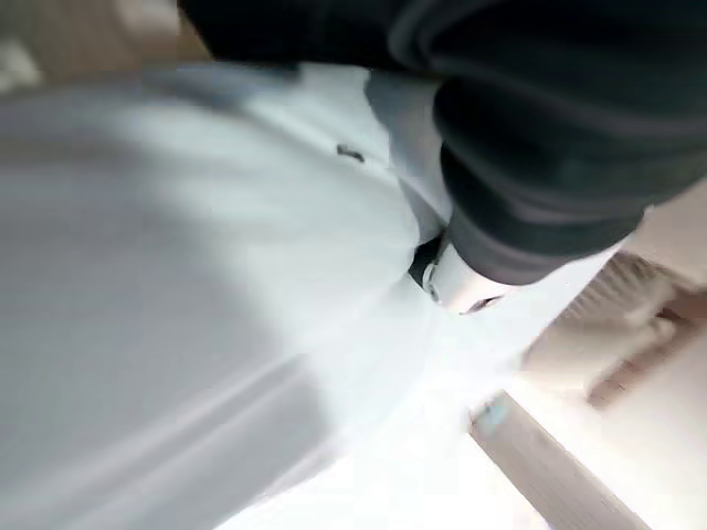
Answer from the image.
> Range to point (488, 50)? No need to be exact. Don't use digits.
Seven centimetres.
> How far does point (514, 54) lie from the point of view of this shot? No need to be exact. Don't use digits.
Seven centimetres.
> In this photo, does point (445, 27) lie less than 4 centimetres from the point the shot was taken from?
No.
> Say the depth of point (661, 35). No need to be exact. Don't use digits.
Eight centimetres.
